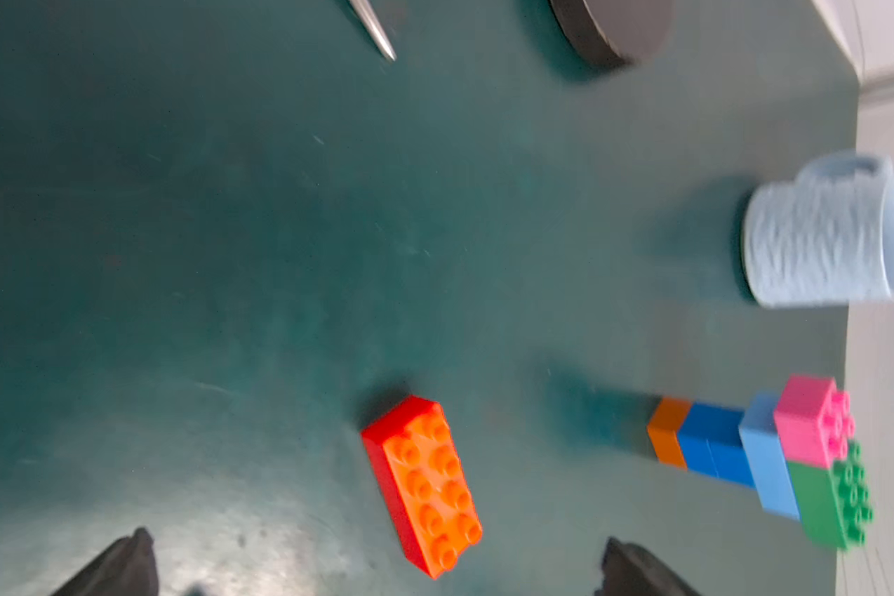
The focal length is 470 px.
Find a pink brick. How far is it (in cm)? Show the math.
Pixel: (813, 420)
Edges: (809, 465), (819, 378)
Span in the image = √((819 - 809)² + (465 - 378)²) = 88 px
Physical span ≈ 4.4 cm
Depth = focal length · physical span / span in the image = 470 · 4.4 / 88 = 23.5 cm
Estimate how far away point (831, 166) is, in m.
0.414
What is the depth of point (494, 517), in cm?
24.4
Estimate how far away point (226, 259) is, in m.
0.169
